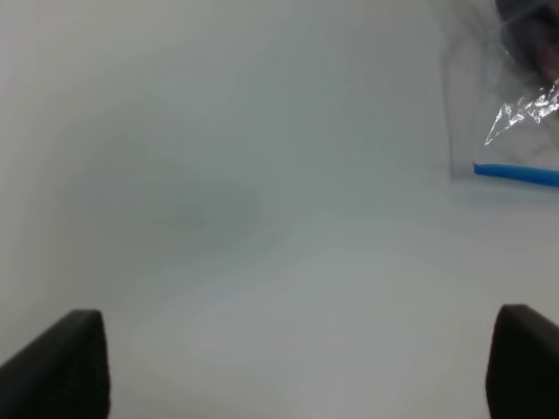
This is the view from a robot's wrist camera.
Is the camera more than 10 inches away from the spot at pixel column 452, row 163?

Yes.

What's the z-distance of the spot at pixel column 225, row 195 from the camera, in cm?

42.1 centimetres.

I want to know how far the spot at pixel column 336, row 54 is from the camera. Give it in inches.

20.1 inches.

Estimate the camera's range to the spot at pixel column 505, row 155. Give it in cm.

45.1 centimetres.

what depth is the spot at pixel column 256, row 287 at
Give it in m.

0.380 metres.

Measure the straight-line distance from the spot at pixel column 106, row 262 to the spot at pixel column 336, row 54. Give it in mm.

250 millimetres.

